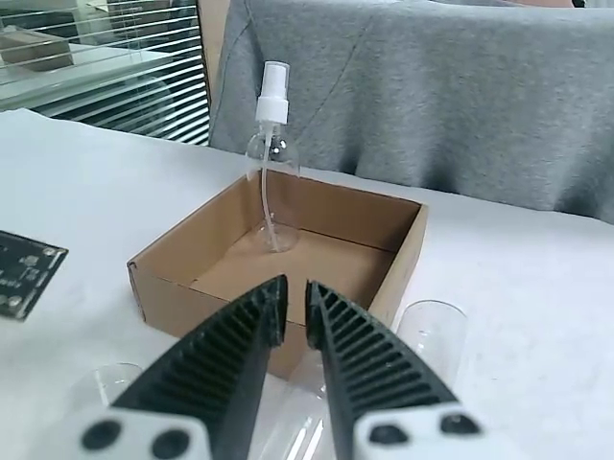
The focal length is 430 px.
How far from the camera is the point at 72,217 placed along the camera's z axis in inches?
16.28

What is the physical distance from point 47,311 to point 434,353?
10.47 inches

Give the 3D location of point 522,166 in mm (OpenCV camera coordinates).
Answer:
(205, -64, 432)

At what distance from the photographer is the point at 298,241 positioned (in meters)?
0.387

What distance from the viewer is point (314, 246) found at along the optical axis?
15.00 inches

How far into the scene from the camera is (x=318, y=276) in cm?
34.6

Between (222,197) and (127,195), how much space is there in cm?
17.2

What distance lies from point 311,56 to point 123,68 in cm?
66.6

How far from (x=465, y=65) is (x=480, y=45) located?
0.80 inches

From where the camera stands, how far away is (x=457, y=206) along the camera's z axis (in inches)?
18.01

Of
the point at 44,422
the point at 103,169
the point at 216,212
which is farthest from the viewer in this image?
the point at 103,169

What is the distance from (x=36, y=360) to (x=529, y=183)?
0.444 m

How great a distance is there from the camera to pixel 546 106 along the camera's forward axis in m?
0.393

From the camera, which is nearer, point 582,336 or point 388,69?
point 582,336

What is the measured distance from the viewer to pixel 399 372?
9.3 centimetres

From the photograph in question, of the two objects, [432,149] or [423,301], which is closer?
[423,301]

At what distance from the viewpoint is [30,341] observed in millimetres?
282

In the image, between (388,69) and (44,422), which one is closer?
(44,422)

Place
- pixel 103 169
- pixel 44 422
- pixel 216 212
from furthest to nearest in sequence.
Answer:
pixel 103 169 → pixel 216 212 → pixel 44 422

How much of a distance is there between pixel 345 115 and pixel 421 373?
0.410 metres

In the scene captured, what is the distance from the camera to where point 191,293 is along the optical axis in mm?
258

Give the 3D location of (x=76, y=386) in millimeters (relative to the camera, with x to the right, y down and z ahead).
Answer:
(-141, 92, 255)

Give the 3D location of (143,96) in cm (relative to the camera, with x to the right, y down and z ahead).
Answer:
(-40.3, -31.3, 101.5)
